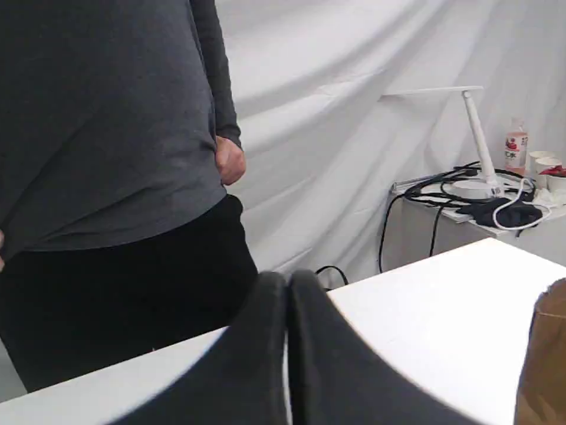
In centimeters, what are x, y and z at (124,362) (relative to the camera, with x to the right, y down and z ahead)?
(-20.6, 19.3, 70.4)

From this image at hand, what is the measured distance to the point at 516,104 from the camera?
1649 millimetres

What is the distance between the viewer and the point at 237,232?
32.53 inches

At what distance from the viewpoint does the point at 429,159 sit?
5.178 ft

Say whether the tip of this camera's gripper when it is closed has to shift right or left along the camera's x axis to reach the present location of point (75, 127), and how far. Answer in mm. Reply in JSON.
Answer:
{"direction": "left", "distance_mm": 246}

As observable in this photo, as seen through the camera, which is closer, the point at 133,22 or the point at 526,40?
the point at 133,22

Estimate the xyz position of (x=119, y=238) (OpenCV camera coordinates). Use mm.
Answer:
(-211, 34, 690)

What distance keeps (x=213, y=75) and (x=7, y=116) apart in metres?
0.29

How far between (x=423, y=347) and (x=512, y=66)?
1.21 meters

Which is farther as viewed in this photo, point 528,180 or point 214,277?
point 528,180

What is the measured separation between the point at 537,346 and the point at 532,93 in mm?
1596

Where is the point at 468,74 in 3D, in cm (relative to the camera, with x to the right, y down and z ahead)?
(54.2, -40.3, 154.0)

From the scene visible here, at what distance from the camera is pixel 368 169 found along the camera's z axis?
149.4 cm

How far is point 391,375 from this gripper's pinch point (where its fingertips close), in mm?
48

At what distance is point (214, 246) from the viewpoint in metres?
0.78

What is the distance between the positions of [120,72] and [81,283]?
278mm

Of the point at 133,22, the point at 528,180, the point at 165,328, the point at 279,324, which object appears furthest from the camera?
the point at 528,180

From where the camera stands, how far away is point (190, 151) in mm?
722

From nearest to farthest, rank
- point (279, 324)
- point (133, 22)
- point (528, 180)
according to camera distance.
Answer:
point (279, 324) → point (133, 22) → point (528, 180)

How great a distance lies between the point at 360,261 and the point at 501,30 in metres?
0.79

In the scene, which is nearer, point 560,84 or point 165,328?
point 165,328

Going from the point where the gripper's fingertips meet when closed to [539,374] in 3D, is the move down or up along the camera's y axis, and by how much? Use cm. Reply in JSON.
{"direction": "down", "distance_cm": 6.0}

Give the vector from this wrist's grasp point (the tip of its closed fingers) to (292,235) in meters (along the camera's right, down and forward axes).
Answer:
(0.023, 0.041, 1.329)

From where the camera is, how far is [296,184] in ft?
4.65

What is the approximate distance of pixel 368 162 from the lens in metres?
1.49

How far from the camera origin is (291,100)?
131.1 cm

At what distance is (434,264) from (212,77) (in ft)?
1.58
